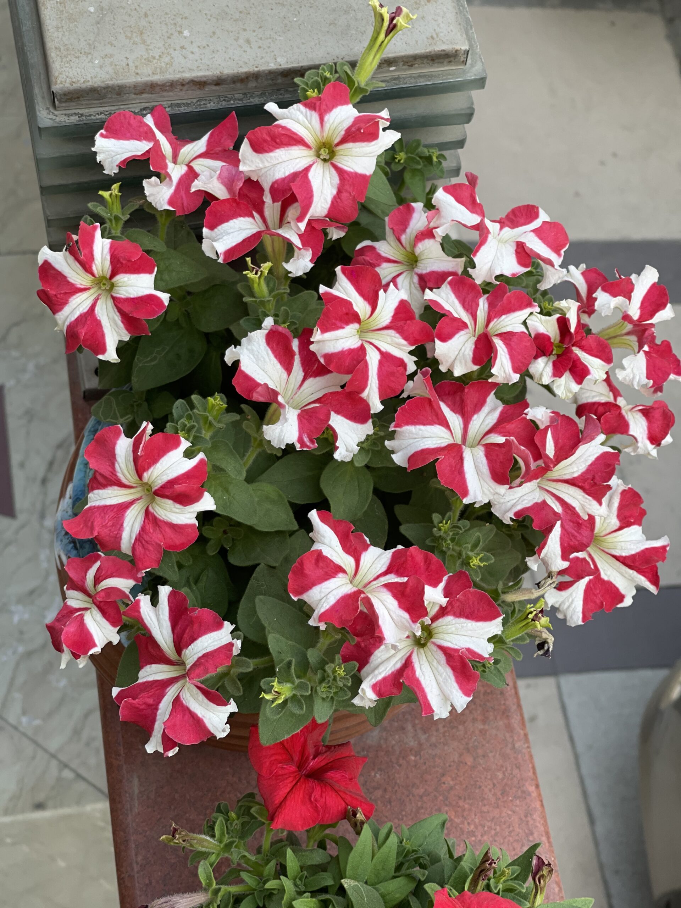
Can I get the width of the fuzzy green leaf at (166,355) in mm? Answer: approximately 29 mm
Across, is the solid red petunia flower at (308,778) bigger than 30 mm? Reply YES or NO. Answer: YES
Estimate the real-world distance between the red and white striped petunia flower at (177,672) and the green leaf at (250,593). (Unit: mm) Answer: approximately 65 mm
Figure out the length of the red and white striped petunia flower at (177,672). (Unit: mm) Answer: approximately 78 mm
